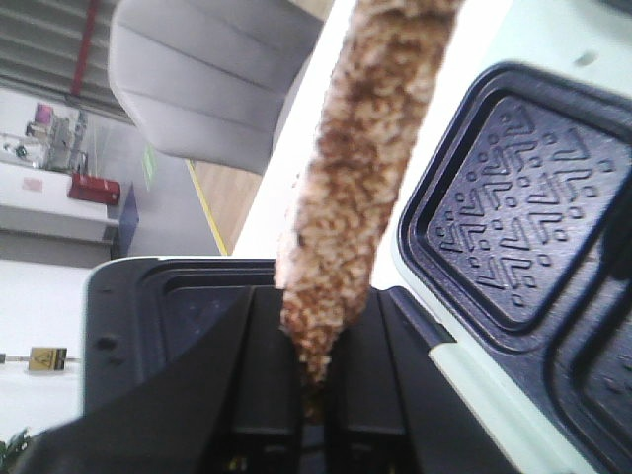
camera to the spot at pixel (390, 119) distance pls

7.9 centimetres

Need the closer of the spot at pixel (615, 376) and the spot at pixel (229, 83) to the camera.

the spot at pixel (615, 376)

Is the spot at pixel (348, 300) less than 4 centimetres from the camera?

no

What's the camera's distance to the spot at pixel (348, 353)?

8.9 centimetres

